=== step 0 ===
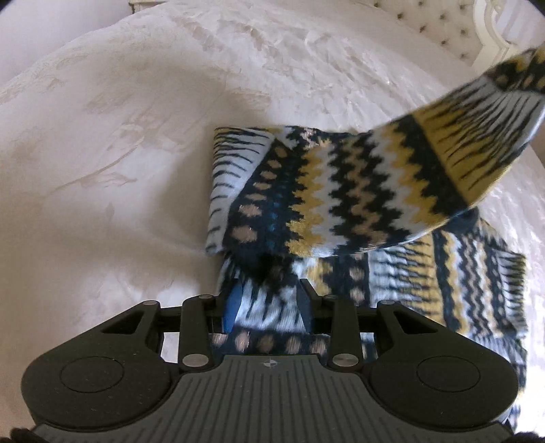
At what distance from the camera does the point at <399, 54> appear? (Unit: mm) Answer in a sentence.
The distance from the camera to the point at <399, 54> is 636 millimetres.
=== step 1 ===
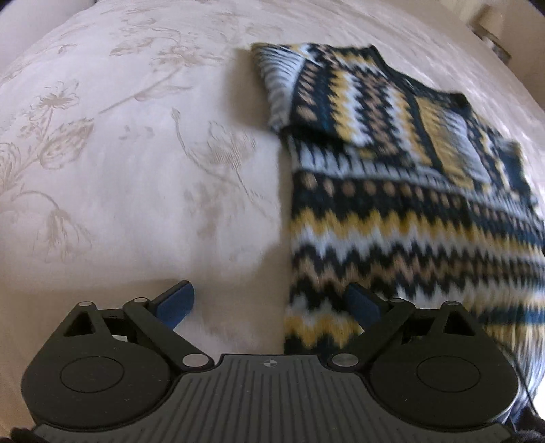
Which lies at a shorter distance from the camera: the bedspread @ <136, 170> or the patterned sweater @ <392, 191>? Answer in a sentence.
For the bedspread @ <136, 170> versus the patterned sweater @ <392, 191>, closer to the camera is the bedspread.
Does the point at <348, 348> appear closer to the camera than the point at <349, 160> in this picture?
yes
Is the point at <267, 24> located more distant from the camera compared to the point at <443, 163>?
yes
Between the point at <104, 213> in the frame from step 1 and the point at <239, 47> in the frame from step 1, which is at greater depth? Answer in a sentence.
For the point at <104, 213> in the frame from step 1 versus the point at <239, 47> in the frame from step 1, the deeper object is the point at <239, 47> in the frame from step 1.
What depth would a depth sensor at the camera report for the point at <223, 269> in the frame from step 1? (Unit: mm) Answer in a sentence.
The point at <223, 269> in the frame from step 1 appears at a camera distance of 139 millimetres.
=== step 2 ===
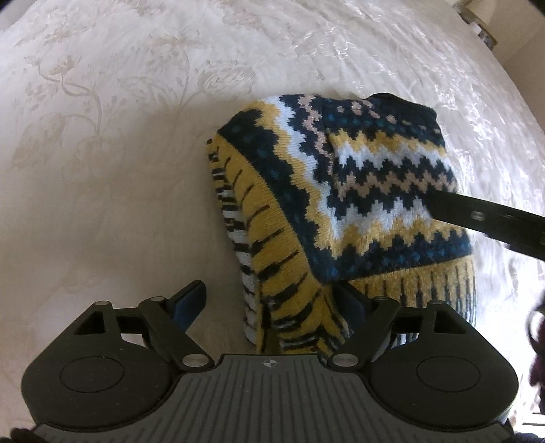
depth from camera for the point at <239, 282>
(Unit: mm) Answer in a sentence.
Along the camera's viewing axis, the point at <239, 282> is 156 millimetres out.
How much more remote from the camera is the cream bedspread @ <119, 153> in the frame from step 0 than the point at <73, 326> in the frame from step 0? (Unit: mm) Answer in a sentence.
Relative to the camera, the cream bedspread @ <119, 153> in the frame from step 0 is deeper than the point at <73, 326> in the frame from step 0 by 65 millimetres.
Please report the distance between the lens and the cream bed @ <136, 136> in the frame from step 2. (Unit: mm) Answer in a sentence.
Along the camera's viewing axis, the cream bed @ <136, 136> in the frame from step 2 is 157 millimetres out.
